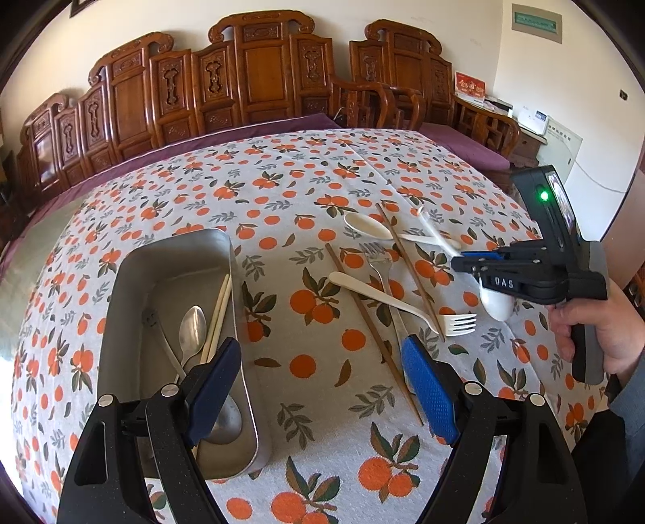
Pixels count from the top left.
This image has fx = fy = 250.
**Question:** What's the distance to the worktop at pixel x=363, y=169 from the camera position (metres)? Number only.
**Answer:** 0.423

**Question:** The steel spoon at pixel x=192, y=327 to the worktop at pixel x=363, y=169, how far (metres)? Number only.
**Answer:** 0.382

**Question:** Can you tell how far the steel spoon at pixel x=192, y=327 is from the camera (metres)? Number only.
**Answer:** 0.189

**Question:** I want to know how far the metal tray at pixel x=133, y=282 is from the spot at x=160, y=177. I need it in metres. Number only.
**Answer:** 0.352

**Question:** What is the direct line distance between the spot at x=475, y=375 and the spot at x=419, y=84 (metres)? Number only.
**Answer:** 1.564

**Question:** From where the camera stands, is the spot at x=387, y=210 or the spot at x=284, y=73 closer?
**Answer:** spot at x=387, y=210

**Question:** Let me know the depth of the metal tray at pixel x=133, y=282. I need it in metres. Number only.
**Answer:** 0.201

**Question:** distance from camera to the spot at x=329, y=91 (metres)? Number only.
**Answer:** 1.008

